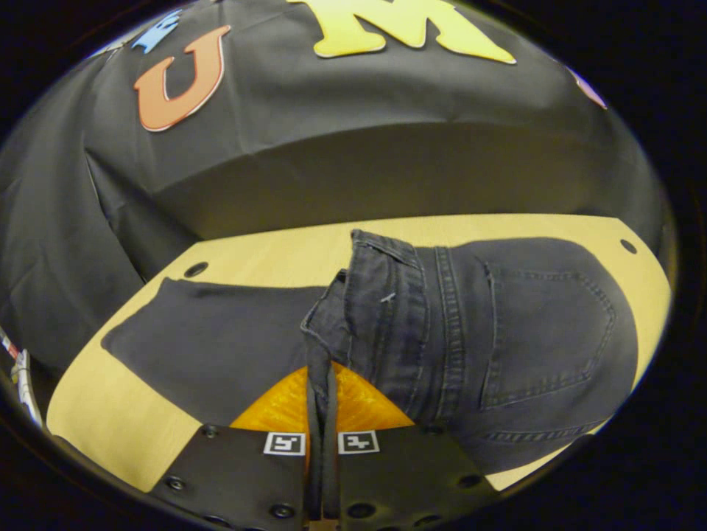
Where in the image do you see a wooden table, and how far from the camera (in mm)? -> 258,254, 371 mm
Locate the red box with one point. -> This image doesn't seem to have a red box in it.
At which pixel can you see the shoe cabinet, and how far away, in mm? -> I'd need a view that shows the shoe cabinet, and this one doesn't.
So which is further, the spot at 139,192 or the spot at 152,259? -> The spot at 152,259.
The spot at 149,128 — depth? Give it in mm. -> About 257 mm.
